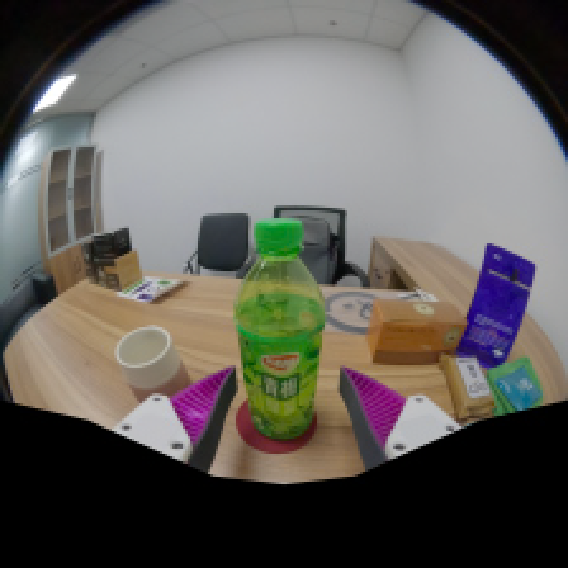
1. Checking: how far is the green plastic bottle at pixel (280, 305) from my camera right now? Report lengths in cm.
12.7 cm.
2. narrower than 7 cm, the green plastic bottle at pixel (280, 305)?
Yep.
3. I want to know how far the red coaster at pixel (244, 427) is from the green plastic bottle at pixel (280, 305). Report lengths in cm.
16.3 cm.
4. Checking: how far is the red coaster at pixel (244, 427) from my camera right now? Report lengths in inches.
7.7 in.
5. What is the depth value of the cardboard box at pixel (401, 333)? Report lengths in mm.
263 mm.
